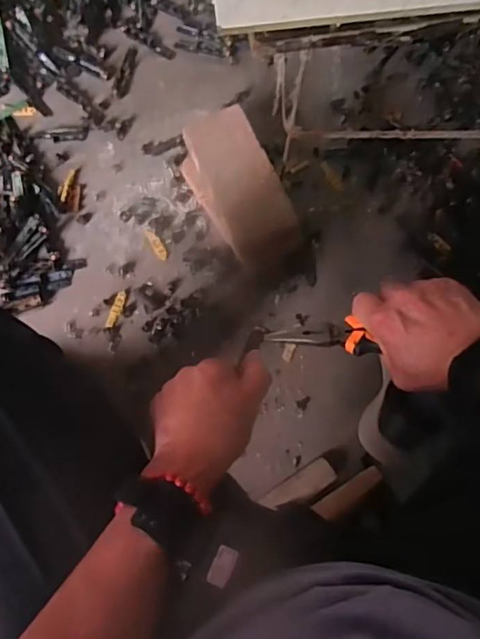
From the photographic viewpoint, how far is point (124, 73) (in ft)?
2.936

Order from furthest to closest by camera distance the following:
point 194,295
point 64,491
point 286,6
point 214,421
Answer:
point 194,295 → point 286,6 → point 214,421 → point 64,491

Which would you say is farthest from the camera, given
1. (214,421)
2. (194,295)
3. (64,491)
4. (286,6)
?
(194,295)

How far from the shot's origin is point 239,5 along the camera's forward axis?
0.436 meters

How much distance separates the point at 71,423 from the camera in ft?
1.242

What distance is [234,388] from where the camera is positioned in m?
0.412

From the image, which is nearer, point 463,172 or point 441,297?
point 441,297

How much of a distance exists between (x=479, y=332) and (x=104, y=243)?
619 mm

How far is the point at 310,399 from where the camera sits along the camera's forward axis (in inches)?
31.41

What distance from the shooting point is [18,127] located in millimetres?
872

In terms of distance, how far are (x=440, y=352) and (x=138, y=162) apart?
64.4cm

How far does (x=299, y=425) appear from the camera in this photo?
787 mm

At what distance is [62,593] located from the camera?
0.320 metres

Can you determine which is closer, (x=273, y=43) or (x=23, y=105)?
(x=273, y=43)

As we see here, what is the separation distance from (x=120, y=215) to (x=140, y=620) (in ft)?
2.152

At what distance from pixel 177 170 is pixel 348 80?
1.066 feet

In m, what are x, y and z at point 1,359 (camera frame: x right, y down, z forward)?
(-0.159, 0.027, 0.355)

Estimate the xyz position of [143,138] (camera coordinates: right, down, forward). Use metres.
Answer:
(-0.160, -0.299, 0.882)

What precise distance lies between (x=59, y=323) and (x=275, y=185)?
0.384 m

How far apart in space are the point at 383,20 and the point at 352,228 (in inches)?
16.42

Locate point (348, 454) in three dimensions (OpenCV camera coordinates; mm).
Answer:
(159, 199, 781)

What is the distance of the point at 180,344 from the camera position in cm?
80.9

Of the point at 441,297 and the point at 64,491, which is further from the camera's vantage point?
the point at 441,297
